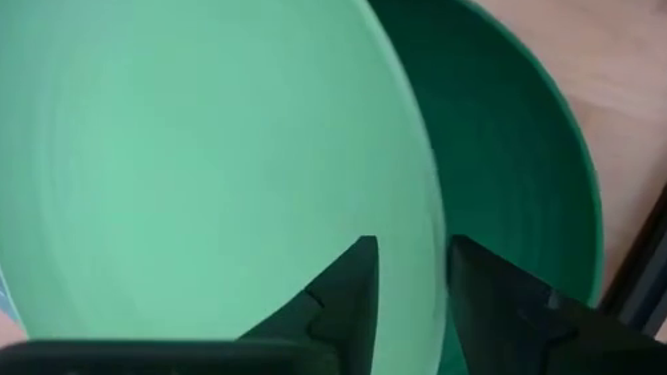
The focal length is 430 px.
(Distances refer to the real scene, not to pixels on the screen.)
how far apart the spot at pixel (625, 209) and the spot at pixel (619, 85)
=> 61 millimetres.
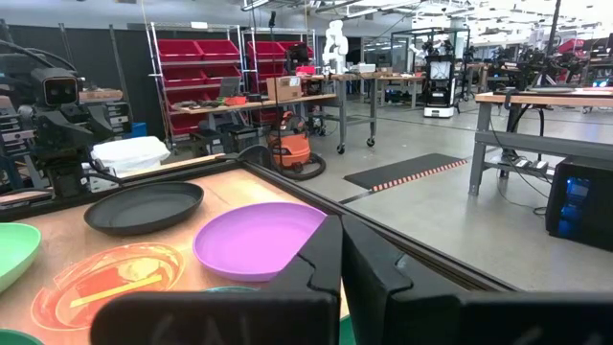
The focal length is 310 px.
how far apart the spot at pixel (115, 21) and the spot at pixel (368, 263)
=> 4765 millimetres.
